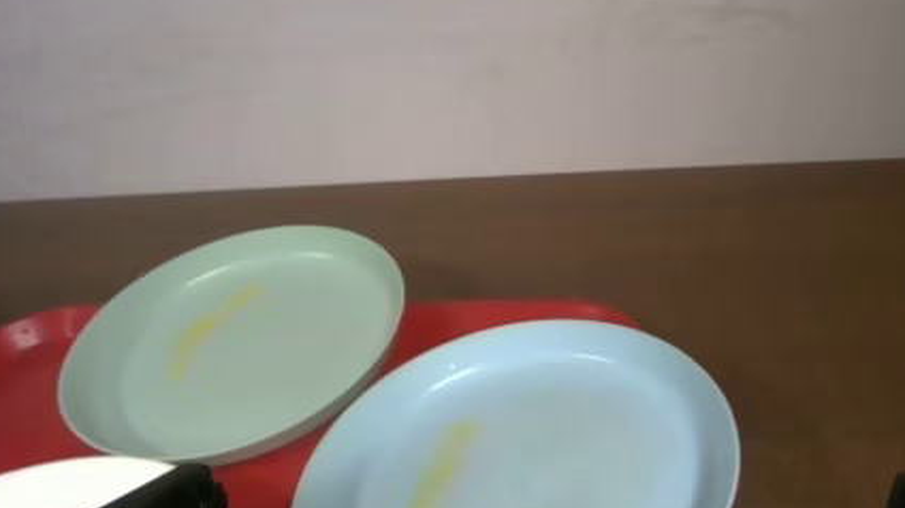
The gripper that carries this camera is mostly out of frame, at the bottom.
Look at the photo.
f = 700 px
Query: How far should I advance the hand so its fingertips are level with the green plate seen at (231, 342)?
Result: 27.9 centimeters
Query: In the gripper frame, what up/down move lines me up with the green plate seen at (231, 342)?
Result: 15.1 centimeters down
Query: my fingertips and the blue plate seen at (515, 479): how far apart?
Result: 22.5 centimeters
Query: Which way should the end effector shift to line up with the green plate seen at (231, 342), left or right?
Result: Left
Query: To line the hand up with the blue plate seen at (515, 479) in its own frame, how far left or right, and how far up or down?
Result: 1.6 centimeters left, 15.0 centimeters down
